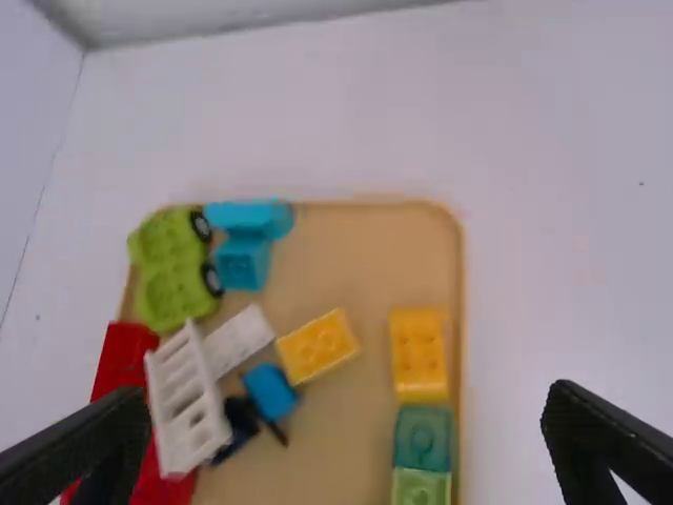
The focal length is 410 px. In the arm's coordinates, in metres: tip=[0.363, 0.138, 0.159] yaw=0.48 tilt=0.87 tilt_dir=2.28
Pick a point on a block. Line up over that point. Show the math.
Block: pixel (321, 344)
Where the gripper would land: (421, 414)
Offset right in the picture ≈ -0.061 m
Offset up in the picture ≈ 0.044 m
Picture right, in the arm's axes = (cos(yaw), sin(yaw)) = (cos(0.48), sin(0.48)) = (0.887, 0.462)
Picture up, in the arm's axes = (-sin(yaw), cos(yaw)) = (-0.462, 0.887)
Move = offset right · picture right + offset up · picture up = -0.061 · (0.887, 0.462) + 0.044 · (-0.462, 0.887) = (-0.074, 0.011) m
New position = tip + move = (0.363, 0.138) + (-0.074, 0.011) = (0.289, 0.149) m
Length of the move = √((-0.074)² + 0.011²) = 0.075 m
Already lined up (within 0.02 m)? 0.075 ≥ 0.02, so no
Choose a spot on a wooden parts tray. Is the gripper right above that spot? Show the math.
Wooden parts tray: pixel (365, 258)
Where the gripper would land: (421, 414)
Offset right in the picture ≈ -0.034 m
Offset up in the picture ≈ 0.110 m
Picture right, in the arm's axes = (cos(yaw), sin(yaw)) = (cos(0.48), sin(0.48)) = (0.887, 0.462)
Picture up, in the arm's axes = (-sin(yaw), cos(yaw)) = (-0.462, 0.887)
Move = offset right · picture right + offset up · picture up = -0.034 · (0.887, 0.462) + 0.110 · (-0.462, 0.887) = (-0.081, 0.082) m
New position = tip + move = (0.363, 0.138) + (-0.081, 0.082) = (0.282, 0.220) m
Length of the move = √((-0.081)² + 0.082²) = 0.115 m
Lined up (within 0.02 m)? 0.115 ≥ 0.02, so no
